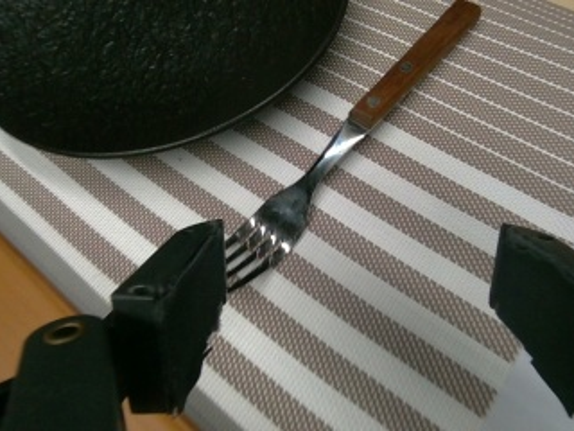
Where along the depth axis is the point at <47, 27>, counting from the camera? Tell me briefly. The scene depth at the point at <47, 27> is 0.239m.
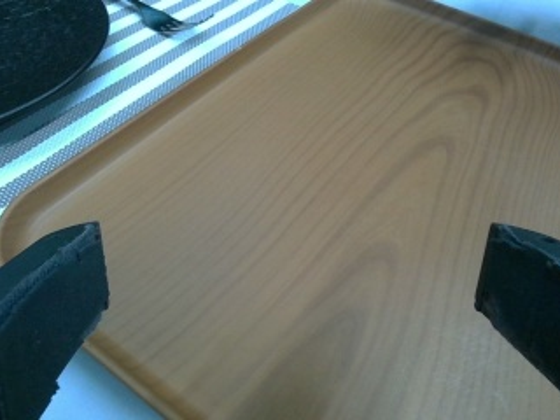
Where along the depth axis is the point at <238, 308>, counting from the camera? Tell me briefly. The scene depth at the point at <238, 308> is 0.151m.
